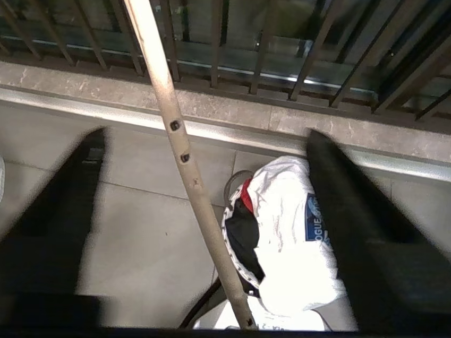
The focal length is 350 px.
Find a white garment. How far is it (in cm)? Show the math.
Position in the image: (301, 285)
Edges: (264, 166), (307, 309)
Size in the image = √((307 − 264)² + (309 − 166)²) = 149 px
Actual size ≈ 39.9 cm
Distance = focal length × actual size / size in the image = 350 × 39.9 / 149 = 93.7 cm
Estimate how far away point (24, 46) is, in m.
1.267
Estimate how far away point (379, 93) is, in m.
1.052
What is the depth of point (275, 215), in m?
0.956
